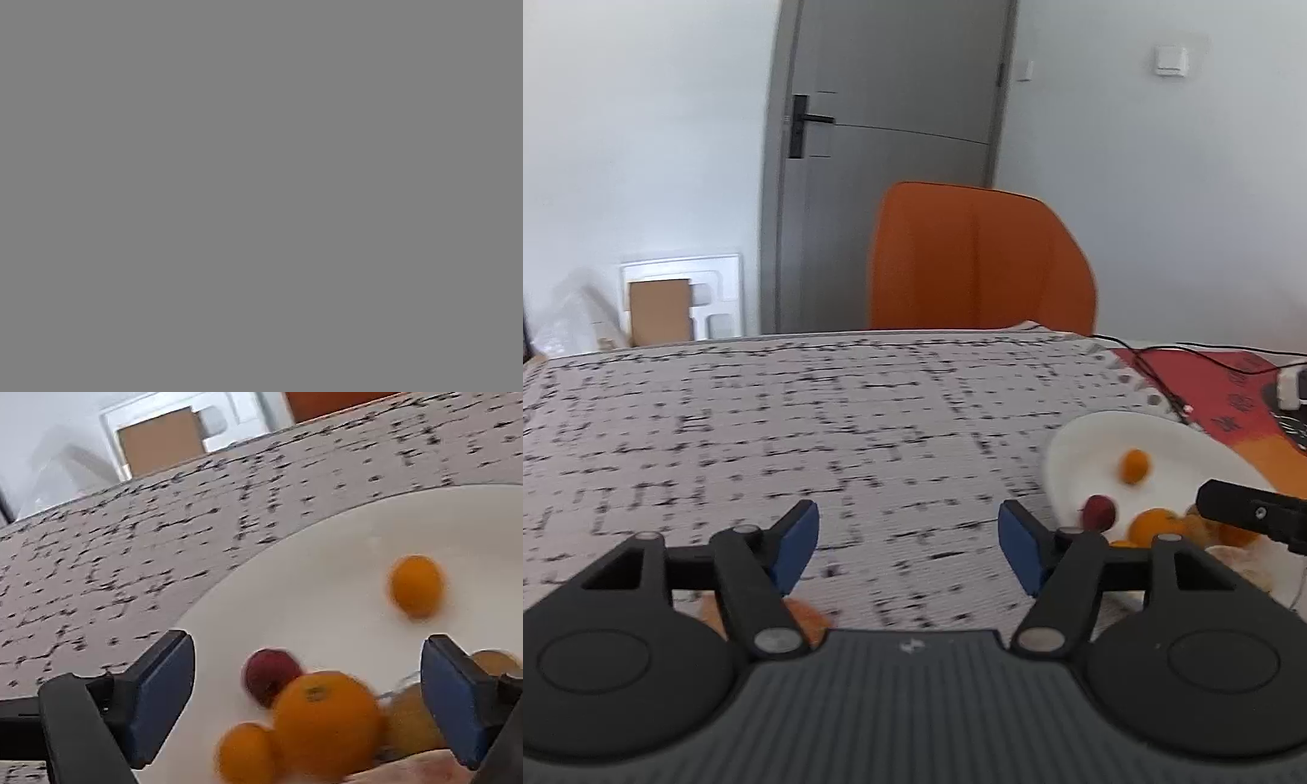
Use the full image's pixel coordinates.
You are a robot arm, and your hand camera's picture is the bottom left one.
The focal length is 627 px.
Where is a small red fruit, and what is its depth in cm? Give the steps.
Location: (269, 671)
Edge pixels: (248, 693), (289, 653)
Size in the image = sqrt((289 - 248)**2 + (693 - 653)**2) = 57 px
True size ~ 2.3 cm
Distance = focal length * true size / size in the image = 627 * 2.3 / 57 = 25.3 cm
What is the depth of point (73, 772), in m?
0.066
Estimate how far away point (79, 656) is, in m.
0.322
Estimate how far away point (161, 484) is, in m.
0.509
